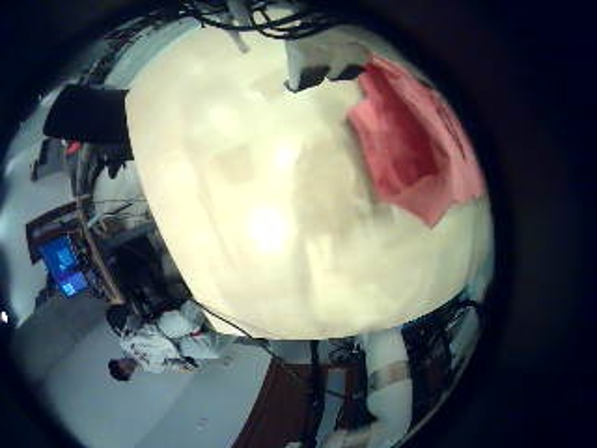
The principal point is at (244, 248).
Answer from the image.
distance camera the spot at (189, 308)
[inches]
That's 34.1 in.

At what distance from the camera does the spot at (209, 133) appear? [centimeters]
Looks like 16.3 cm.

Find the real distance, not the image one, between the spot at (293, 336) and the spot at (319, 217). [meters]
Best guess: 0.252 m.

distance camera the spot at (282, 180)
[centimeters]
Approximately 15.7 cm.

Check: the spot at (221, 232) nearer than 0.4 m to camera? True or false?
true

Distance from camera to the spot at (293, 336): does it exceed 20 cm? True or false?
true

